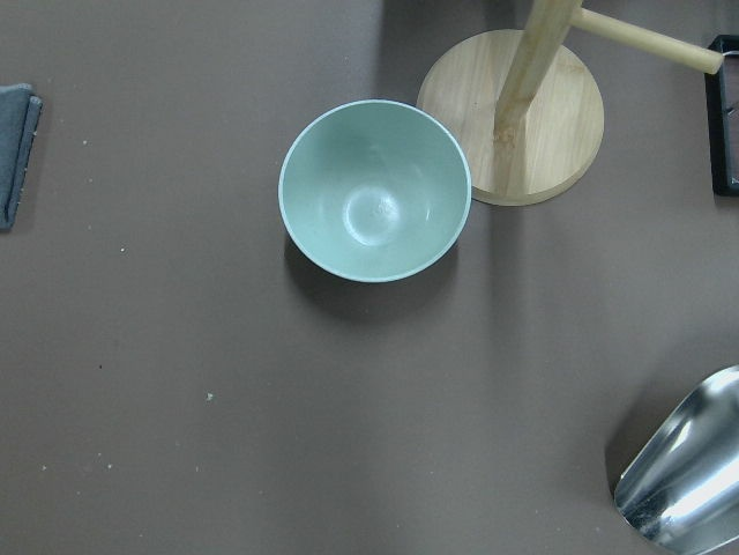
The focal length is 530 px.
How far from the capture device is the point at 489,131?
1.402ft

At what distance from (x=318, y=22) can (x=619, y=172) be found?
0.929 feet

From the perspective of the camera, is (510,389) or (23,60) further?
(23,60)

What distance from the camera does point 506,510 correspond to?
0.380 m

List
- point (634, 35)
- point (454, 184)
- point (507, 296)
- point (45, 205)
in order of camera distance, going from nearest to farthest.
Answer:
point (634, 35) < point (454, 184) < point (507, 296) < point (45, 205)

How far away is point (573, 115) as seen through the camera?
0.427m

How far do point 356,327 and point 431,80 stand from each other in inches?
8.32

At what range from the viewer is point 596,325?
404 mm

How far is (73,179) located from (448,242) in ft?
1.034

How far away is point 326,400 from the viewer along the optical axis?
400 mm

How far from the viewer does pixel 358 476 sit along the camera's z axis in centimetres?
38.8

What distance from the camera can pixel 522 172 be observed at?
419mm

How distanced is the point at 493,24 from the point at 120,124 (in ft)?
1.078

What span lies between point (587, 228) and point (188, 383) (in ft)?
1.085

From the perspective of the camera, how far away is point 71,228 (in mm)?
434

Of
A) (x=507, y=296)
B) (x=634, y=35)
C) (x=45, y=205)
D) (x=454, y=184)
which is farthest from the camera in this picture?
(x=45, y=205)

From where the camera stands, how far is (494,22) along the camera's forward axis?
458 millimetres

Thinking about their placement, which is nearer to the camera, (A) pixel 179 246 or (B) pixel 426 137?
(B) pixel 426 137

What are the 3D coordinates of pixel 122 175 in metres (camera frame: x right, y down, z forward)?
(-0.205, -0.083, 0.442)

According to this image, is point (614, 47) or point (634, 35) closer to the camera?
point (634, 35)

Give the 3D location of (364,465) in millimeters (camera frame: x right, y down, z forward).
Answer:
(-5, 138, 390)

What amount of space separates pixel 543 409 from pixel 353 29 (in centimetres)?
34.9

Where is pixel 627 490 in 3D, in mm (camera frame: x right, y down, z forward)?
(179, 150, 373)
